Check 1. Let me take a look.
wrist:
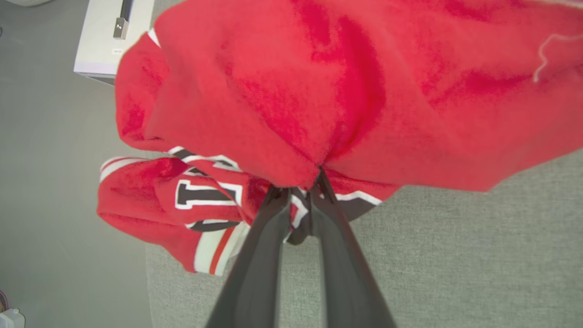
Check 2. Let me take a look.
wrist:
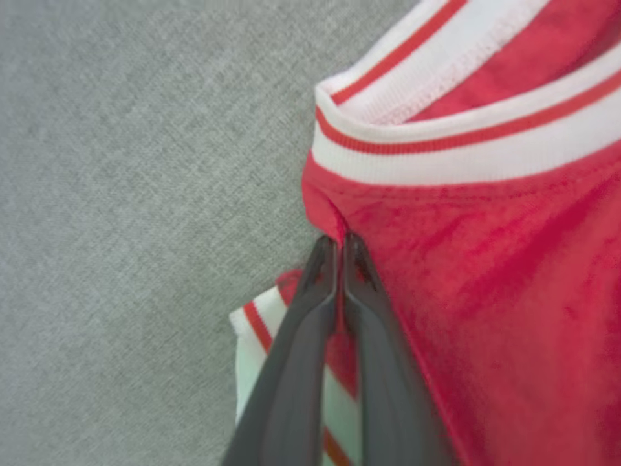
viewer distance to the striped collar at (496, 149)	8 cm.
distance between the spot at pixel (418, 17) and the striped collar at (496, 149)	4 cm.
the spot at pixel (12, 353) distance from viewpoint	14 cm.
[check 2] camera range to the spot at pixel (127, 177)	11 cm.
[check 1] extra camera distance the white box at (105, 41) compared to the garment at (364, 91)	37 cm.
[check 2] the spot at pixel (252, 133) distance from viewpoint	9 cm.
